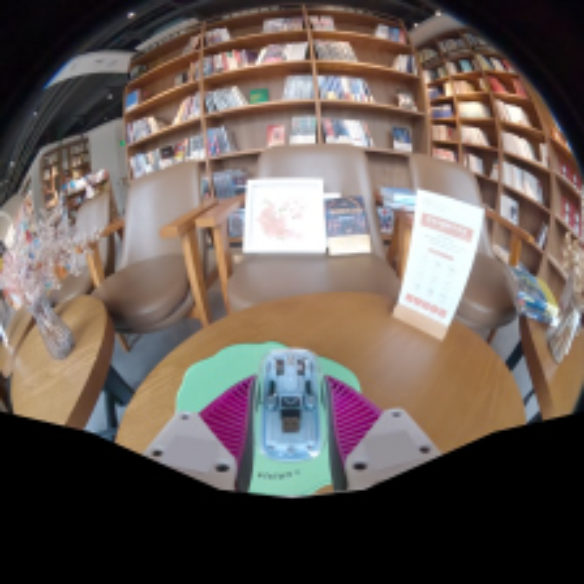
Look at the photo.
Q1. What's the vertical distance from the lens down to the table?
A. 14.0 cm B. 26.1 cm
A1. B. 26.1 cm

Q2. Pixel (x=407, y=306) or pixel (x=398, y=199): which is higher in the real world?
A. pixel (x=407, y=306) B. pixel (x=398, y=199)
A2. B. pixel (x=398, y=199)

